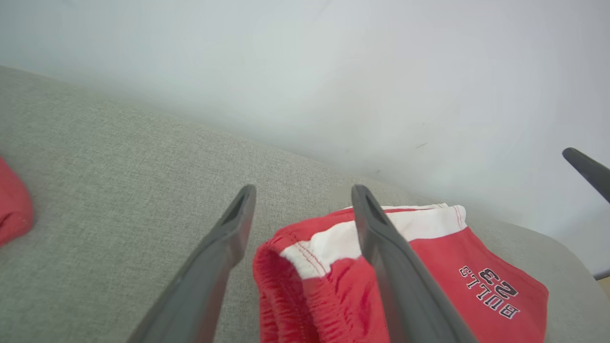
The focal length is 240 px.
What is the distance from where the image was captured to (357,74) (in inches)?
13.36

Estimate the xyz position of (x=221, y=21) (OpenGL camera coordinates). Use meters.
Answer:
(-0.103, 0.184, -0.287)

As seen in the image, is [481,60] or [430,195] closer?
[481,60]

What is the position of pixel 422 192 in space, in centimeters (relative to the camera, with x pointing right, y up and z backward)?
(25.5, -4.6, -52.8)

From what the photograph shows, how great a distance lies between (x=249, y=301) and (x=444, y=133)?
40.8 centimetres

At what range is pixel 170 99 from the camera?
359 millimetres

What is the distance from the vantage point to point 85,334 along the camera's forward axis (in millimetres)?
109

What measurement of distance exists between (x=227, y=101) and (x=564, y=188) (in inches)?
28.67

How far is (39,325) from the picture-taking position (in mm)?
104

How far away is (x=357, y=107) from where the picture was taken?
1.236 feet

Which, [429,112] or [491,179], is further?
[491,179]

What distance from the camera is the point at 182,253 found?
152 mm

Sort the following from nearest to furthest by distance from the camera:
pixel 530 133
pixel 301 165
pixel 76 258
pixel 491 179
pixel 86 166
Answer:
pixel 76 258
pixel 86 166
pixel 301 165
pixel 530 133
pixel 491 179

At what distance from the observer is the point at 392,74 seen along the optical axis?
339 millimetres

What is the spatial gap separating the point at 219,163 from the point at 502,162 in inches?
20.56

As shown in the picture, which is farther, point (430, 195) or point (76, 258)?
point (430, 195)

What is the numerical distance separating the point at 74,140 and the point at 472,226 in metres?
0.454

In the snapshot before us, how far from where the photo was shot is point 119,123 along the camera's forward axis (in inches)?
8.09

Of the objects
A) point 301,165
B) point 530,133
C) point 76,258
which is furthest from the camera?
point 530,133

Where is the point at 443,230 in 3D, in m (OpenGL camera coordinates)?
(0.162, -0.069, -0.285)

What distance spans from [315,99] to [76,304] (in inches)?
13.13

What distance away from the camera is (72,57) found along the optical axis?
31.1 centimetres

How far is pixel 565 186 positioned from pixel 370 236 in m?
0.706
